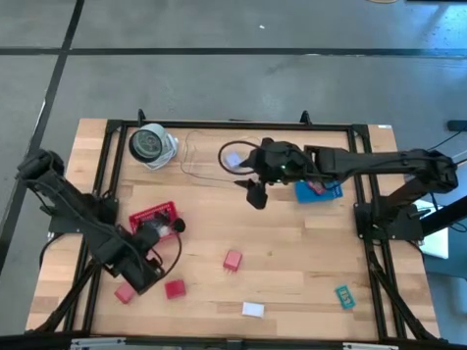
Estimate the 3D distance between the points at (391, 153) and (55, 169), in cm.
72.3
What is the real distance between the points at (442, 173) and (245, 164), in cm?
45.7
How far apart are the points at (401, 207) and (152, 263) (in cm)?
68.6
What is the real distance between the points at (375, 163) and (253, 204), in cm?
29.0
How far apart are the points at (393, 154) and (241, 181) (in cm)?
36.0
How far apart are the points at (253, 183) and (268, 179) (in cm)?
3.9
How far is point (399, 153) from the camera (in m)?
0.66
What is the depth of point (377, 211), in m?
0.91
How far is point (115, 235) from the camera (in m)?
0.64
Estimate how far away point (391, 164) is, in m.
0.66
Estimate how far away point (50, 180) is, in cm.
63.4
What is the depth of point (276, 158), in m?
0.67
